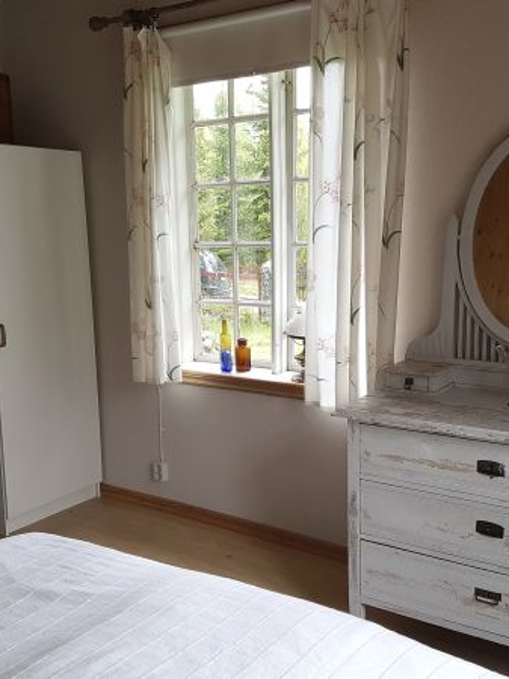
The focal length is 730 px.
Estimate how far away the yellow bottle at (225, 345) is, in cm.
330.9
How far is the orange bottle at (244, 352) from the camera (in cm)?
326.4
